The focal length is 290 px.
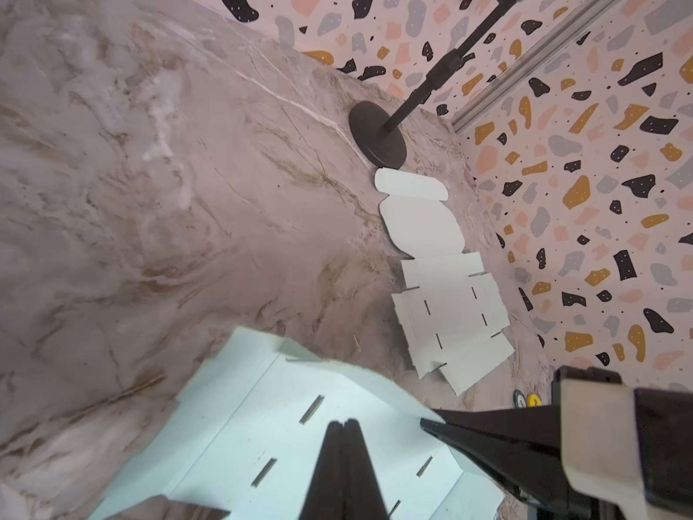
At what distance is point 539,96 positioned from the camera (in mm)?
659

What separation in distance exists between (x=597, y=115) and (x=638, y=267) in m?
0.287

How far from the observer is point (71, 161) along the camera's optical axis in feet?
0.693

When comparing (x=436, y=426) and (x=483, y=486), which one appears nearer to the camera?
(x=436, y=426)

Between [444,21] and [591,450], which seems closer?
[591,450]

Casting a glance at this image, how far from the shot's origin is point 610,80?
0.579 metres

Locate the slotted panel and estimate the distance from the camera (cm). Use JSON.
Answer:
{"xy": [247, 427], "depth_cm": 15.9}

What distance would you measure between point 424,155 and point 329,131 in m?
0.238

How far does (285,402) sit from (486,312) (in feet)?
1.448

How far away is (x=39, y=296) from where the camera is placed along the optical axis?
17.5cm

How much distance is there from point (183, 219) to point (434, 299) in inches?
13.02

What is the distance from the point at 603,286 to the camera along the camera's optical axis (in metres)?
0.600

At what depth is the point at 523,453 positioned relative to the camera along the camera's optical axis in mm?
158

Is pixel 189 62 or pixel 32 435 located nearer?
pixel 32 435

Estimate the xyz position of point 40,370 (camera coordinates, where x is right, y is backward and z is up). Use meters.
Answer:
(-0.177, -0.164, -0.059)

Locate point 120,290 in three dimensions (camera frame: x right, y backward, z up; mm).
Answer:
(-158, -201, -20)

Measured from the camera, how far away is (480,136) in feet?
2.451

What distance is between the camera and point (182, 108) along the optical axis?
0.284 meters
